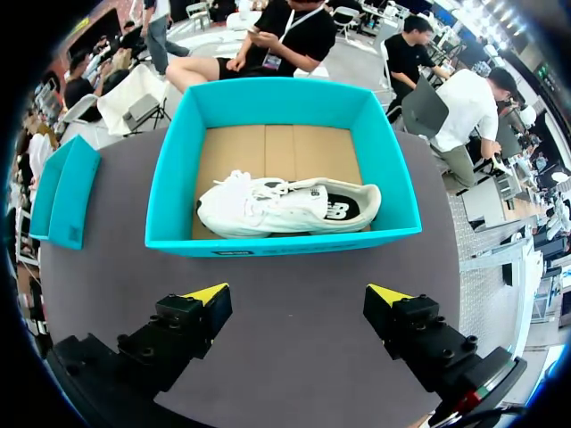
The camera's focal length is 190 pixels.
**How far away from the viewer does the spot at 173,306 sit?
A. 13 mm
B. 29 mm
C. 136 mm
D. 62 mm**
D

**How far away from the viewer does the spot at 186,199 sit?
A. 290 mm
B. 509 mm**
A

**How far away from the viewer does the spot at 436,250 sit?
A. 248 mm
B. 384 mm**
B

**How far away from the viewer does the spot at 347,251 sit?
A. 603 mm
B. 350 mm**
B

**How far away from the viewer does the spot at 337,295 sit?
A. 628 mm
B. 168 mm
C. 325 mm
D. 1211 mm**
C

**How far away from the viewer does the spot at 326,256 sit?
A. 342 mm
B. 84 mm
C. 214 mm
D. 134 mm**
A

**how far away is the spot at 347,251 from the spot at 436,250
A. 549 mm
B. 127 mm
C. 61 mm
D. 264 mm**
D

